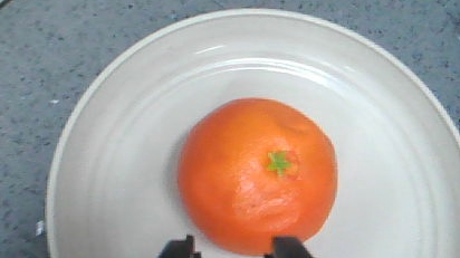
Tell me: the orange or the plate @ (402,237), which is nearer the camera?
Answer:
orange
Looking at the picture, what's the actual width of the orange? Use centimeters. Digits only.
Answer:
6.7
